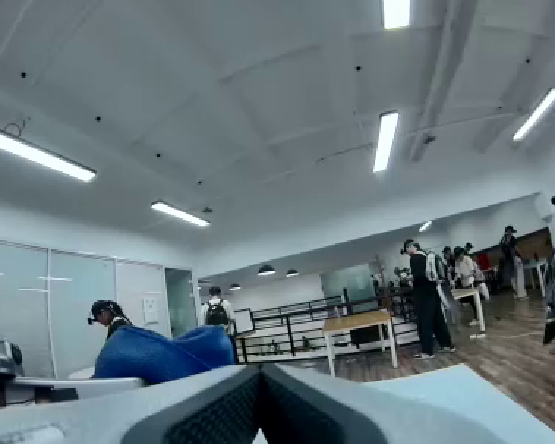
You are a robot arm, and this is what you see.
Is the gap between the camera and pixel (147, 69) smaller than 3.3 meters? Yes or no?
yes
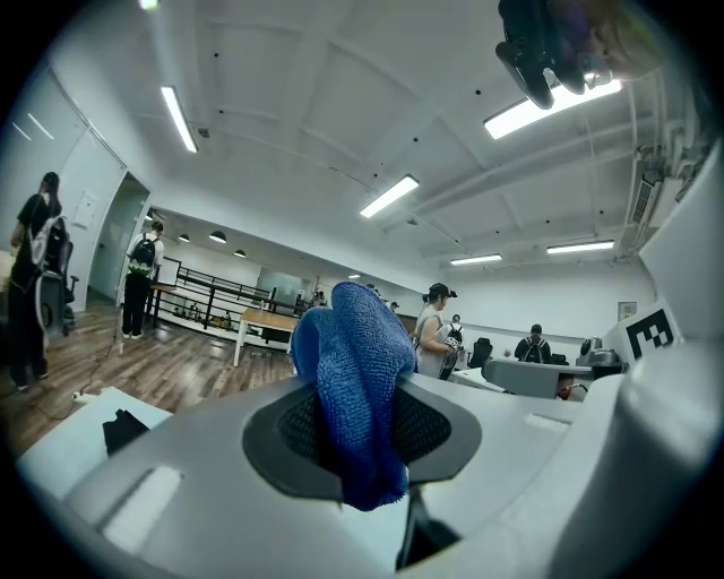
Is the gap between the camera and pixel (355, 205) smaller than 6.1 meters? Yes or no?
yes
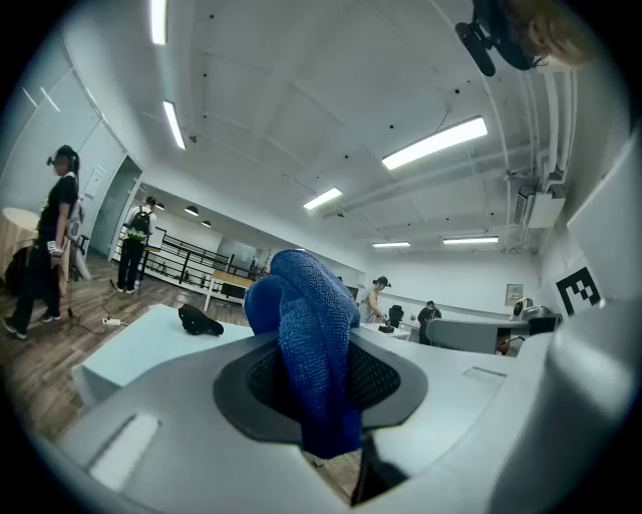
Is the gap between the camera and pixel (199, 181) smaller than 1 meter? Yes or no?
no
